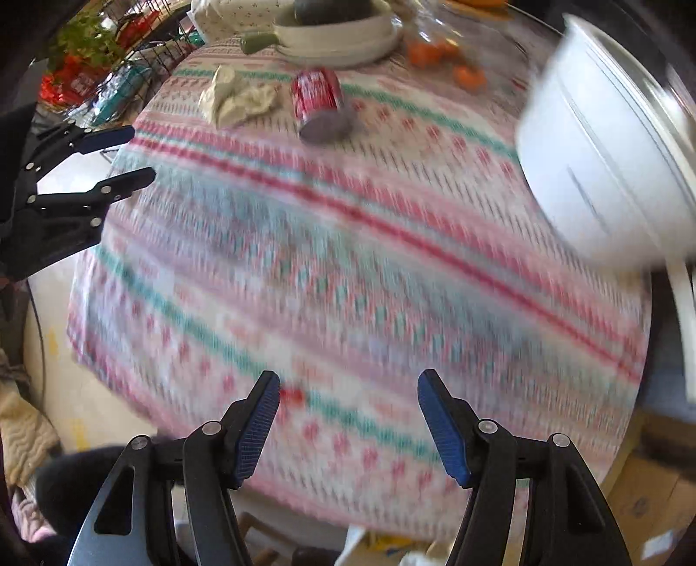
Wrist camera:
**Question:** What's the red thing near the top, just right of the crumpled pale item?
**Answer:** a red and silver can

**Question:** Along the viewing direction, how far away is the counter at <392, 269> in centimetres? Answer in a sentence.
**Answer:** From the viewpoint of this photo, the counter at <392, 269> is 21.4 cm away.

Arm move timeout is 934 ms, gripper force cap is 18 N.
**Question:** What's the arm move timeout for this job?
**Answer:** The arm move timeout is 934 ms.

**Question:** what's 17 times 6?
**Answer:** 102

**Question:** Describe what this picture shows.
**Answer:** A wrist-camera view of black gripper fingers over a table with a striped red, white and green cloth, holding a can, a crumpled pale item, stacked dishes, a jar with orange items and a big white container.

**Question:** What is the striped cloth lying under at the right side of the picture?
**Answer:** a large white container

